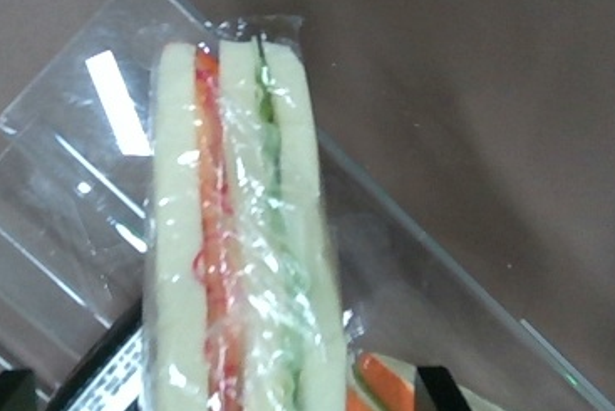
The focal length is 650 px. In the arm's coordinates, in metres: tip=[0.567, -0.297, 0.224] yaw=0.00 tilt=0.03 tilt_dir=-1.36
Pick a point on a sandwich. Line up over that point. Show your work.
Sandwich: pixel (240, 321)
Going straight down, the gripper lands at: (233, 362)
Error right in the image ≈ 0.002 m
Error up in the image ≈ 0.007 m
Image right, in the arm's axes = (cos(yaw), sin(yaw)) = (cos(0.00), sin(0.00)) = (1.000, 0.000)
Image up, in the arm's axes = (-sin(yaw), cos(yaw)) = (0.000, 1.000)
Move = error right × image right + error up × image up = 0.002 × (1.000, 0.000) + 0.007 × (0.000, 1.000) = (0.002, 0.007) m
Target = tip + move = (0.567, -0.297) + (0.002, 0.007) = (0.569, -0.290) m
Length of the move = √(0.002² + 0.007²) = 0.007 m
Lined up to begin with (within 0.02 m)? 0.007 < 0.02, so yes
